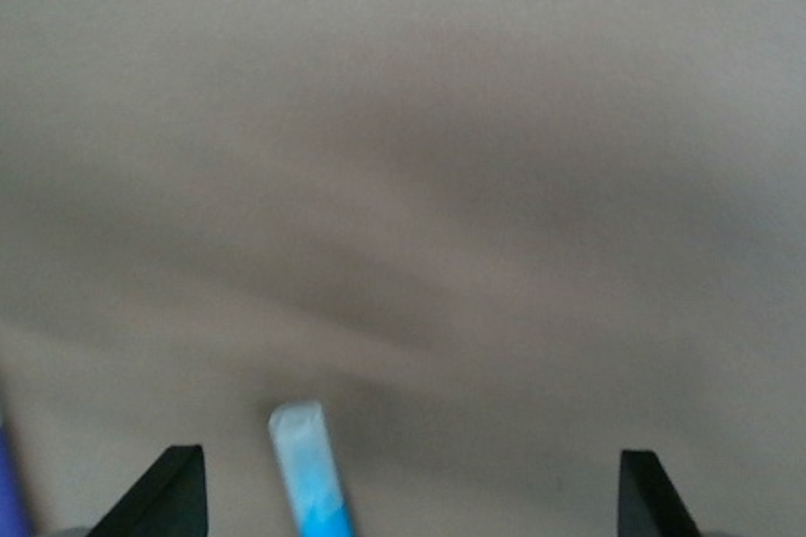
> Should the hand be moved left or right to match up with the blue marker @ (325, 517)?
Left.
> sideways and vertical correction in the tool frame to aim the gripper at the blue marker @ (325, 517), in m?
Left by 0.032 metres, down by 0.041 metres.
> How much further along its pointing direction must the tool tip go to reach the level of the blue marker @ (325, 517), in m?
0.048 metres.
